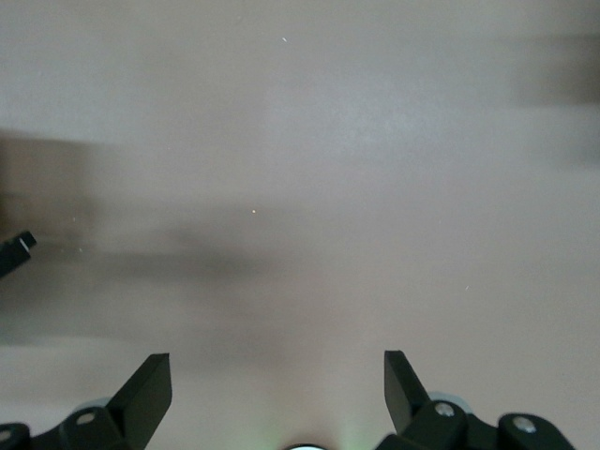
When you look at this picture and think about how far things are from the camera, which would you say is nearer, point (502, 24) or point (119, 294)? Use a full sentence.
For point (502, 24) versus point (119, 294), closer to the camera is point (502, 24).

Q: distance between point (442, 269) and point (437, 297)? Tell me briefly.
Between point (442, 269) and point (437, 297), the distance is 2.0 inches.

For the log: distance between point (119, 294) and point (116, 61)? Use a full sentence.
In the real scene, point (119, 294) and point (116, 61) are separated by 15.4 inches, point to point.

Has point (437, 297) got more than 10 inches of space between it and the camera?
yes

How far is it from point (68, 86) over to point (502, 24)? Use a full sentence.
In the real scene, point (68, 86) and point (502, 24) are separated by 26.7 inches, point to point.

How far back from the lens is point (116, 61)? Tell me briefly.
In camera coordinates, point (116, 61) has a depth of 22.3 inches.

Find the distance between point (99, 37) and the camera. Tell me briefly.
By my estimate, point (99, 37) is 22.0 inches from the camera.

